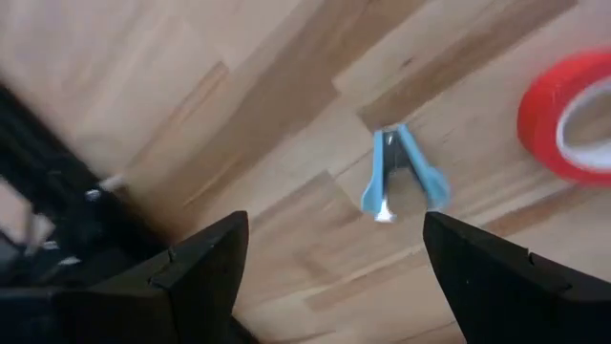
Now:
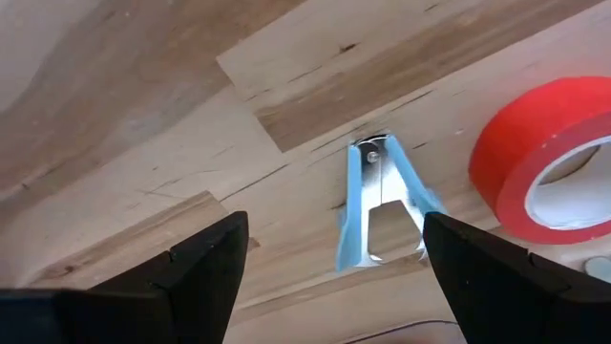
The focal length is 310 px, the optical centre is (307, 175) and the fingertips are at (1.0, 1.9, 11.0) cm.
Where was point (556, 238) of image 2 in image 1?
[598, 181]
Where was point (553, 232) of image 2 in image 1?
[594, 176]
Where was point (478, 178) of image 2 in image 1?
[520, 136]
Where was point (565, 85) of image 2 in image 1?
[570, 58]
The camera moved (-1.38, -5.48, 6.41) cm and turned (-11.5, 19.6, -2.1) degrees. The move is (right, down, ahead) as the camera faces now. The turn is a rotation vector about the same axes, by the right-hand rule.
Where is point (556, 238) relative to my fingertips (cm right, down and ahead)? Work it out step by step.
Match in image 1: (598, 181)
Lens distortion: small
Corrected for the turn = (598, 181) rotated by (11.5, -19.6, 2.1) degrees = (445, 130)
Parallax in x = 445 − 556 = -111 px
Pixels from centre = 445 − 307 = 138 px
Depth = (focal length × move right − pixels from centre × move ahead) ÷ parallax = (310 × (-1.38) − 138 × 6.41) ÷ (-111) = (-427.8 − 884.58) ÷ (-111) = -1312.38 ÷ (-111) = 11.8 cm
Right of the camera = (x − centre x) × depth ÷ focal length = (556 − 307) × 11.8 ÷ 310 = 9.5 cm
Down from the camera = (y − centre y) × depth ÷ focal length = (238 − 175) × 11.8 ÷ 310 = 2.4 cm
From the fingertips = (right, down, depth) − fingertips = (9.5, 2.4, 11.8) − (1.0, 1.9, 11.0) = (8.5, 0.5, 0.8) cm
Is that point where the fingertips would close? no
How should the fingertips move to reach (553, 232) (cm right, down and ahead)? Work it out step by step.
Match in image 1: (594, 176)
Lens distortion: small
Corrected for the turn = (594, 176) rotated by (11.5, -19.6, 2.1) degrees = (443, 126)
Parallax in x = 443 − 553 = -110 px
Pixels from centre = 443 − 307 = 136 px
Depth = (focal length × move right − pixels from centre × move ahead) ÷ parallax = (310 × (-1.38) − 136 × 6.41) ÷ (-110) = (-427.8 − 871.76) ÷ (-110) = -1299.56 ÷ (-110) = 11.8 cm
Right of the camera = (x − centre x) × depth ÷ focal length = (553 − 307) × 11.8 ÷ 310 = 9.4 cm
Down from the camera = (y − centre y) × depth ÷ focal length = (232 − 175) × 11.8 ÷ 310 = 2.2 cm
From the fingertips = (right, down, depth) − fingertips = (9.4, 2.2, 11.8) − (1.0, 1.9, 11.0) = (8.4, 0.3, 0.8) cm
Is that point where the fingertips would close? no
